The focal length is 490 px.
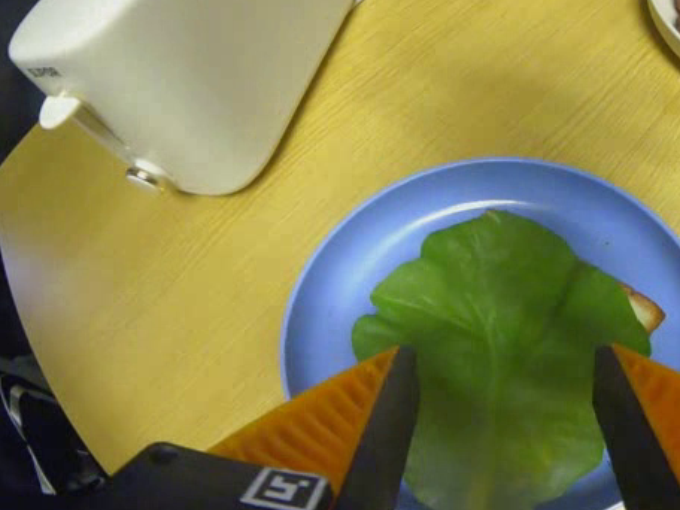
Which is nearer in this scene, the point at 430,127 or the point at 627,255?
the point at 627,255

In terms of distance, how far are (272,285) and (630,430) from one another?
0.22 metres

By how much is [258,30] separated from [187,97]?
69 millimetres

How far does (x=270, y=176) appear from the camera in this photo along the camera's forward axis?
1.033ft

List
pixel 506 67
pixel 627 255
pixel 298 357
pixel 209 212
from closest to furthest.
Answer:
pixel 627 255, pixel 298 357, pixel 506 67, pixel 209 212

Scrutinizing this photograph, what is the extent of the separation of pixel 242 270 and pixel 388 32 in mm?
222

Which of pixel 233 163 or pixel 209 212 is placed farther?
pixel 209 212

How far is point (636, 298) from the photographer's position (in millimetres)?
187

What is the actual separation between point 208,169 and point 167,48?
0.289 ft

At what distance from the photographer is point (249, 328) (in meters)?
0.28

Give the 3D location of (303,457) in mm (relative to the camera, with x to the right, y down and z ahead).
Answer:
(-12, 51, 100)

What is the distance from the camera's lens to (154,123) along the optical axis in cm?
24.0

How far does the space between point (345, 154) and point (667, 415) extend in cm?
25.0

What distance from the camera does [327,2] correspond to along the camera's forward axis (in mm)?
314

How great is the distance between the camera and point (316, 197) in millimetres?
296

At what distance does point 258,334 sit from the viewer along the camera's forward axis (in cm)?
27.8

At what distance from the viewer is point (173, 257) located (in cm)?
32.4

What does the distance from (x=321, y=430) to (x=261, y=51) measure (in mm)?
246

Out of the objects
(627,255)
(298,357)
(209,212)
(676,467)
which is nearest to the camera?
(676,467)

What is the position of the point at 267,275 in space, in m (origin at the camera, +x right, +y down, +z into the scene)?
(-0.043, 0.014, 0.290)

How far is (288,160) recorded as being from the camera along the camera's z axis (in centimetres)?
31.4

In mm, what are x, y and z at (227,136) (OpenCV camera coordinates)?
(-68, -73, 270)

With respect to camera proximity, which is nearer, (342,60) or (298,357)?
(298,357)
